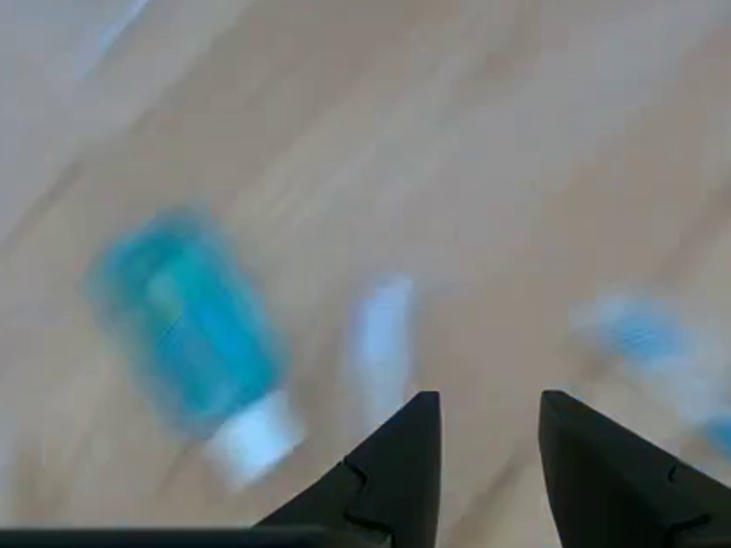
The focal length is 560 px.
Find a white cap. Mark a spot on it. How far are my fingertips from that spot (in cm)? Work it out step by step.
Where the fingertips would meet: pixel (487, 409), depth ≈ 11.0 cm
White cap: pixel (261, 435), depth ≈ 19.8 cm
Ahead = object depth - fingertip depth = 19.8 - 11.0 = 8.8 cm
Right of the fingertips ≈ -7.2 cm
Down from the fingertips ≈ 2.5 cm
Straight-line distance = sqrt(ahead^2 + right^2 + down^2) = sqrt(8.8^2 + (-7.2)^2 + 2.5^2) = 11.6 cm
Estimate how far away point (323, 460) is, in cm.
20.0
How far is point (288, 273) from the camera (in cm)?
20.3
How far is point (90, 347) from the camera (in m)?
0.193
